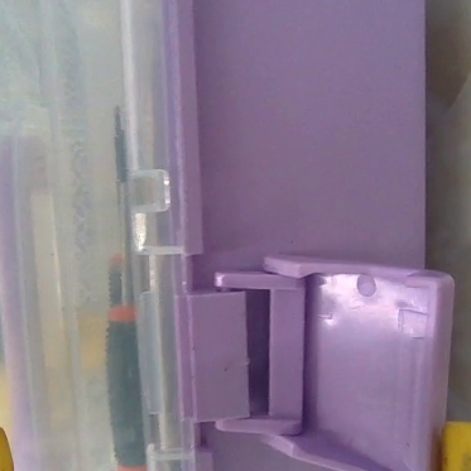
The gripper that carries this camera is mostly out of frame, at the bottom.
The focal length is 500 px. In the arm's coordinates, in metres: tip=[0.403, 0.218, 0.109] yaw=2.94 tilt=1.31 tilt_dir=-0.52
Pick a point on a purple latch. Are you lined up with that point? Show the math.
Purple latch: at (369, 327)
Where the gripper would land if lowered vertically: (345, 432)
Error right in the picture ≈ 0.001 m
Error up in the picture ≈ 0.023 m
Picture right, in the arm's axes = (cos(yaw), sin(yaw)) = (cos(2.94), sin(2.94)) = (-0.980, 0.200)
Picture up, in the arm's axes = (-sin(yaw), cos(yaw)) = (-0.200, -0.980)
Move = error right × picture right + error up × picture up = 0.001 × (-0.980, 0.200) + 0.023 × (-0.200, -0.980) = (-0.006, -0.022) m
New position = tip + move = (0.403, 0.218) + (-0.006, -0.022) = (0.397, 0.196) m
Distance to move = √((-0.006)² + (-0.022)²) = 0.023 m
Lined up (within 0.02 m)? 0.023 ≥ 0.02, so no
